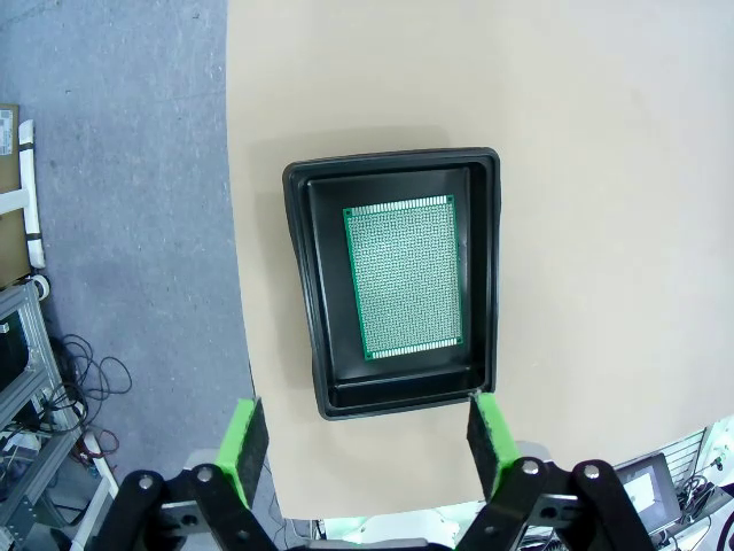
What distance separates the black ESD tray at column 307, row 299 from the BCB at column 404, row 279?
Approx. 76 mm.
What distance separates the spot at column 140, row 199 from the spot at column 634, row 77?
Approx. 1201 mm.
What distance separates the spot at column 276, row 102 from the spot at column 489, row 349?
Approx. 231 mm.
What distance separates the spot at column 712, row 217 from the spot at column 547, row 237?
Approx. 222 mm.
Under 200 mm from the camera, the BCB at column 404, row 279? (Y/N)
N.
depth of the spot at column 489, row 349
Approx. 293 mm.
